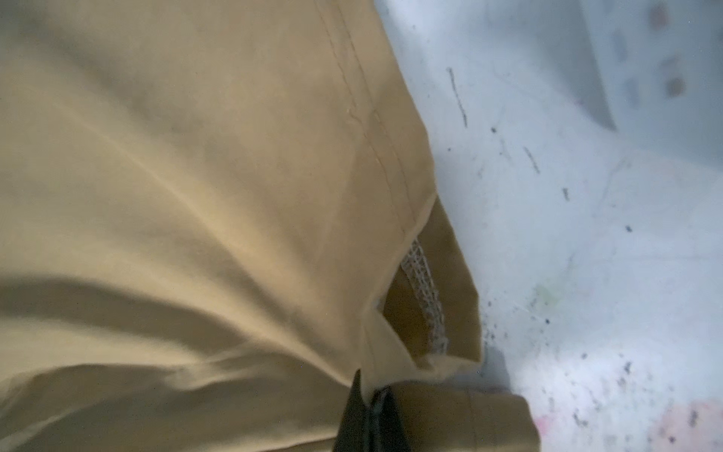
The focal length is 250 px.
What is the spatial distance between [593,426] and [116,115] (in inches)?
8.46

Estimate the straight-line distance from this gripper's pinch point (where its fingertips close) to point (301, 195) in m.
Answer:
0.069

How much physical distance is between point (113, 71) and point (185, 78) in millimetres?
29

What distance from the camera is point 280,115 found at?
3.70 inches

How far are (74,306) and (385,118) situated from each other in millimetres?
152

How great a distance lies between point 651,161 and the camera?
0.261 feet

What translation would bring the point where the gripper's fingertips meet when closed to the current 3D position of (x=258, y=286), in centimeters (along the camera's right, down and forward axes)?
(-4.3, -3.0, 0.9)

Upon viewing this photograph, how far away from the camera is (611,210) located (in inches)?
3.29

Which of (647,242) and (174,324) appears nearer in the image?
(647,242)

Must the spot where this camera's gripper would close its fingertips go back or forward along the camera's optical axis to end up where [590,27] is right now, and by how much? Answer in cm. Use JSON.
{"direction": "back", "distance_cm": 1.8}

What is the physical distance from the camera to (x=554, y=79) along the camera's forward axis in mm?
80

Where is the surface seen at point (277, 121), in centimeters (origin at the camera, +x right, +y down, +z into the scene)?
(-3.3, -3.9, 9.4)

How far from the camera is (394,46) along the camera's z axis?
0.086 meters

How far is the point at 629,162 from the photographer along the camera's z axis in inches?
3.17

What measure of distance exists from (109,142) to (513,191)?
155 millimetres

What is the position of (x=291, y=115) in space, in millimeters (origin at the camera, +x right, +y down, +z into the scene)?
(-28, -41, 94)

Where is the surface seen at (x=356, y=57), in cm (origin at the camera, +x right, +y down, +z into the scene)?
(-0.4, -5.7, 8.8)

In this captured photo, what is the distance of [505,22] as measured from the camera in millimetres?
80

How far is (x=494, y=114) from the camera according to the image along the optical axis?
0.085 meters

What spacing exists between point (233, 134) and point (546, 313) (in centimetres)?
13.1

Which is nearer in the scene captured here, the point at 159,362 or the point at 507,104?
the point at 507,104

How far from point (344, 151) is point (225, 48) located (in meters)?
0.055

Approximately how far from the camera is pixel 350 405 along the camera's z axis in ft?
0.246

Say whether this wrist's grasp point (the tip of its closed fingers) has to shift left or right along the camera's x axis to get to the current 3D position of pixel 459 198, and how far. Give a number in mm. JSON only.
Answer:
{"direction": "right", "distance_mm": 34}

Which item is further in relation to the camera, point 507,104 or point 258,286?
point 258,286
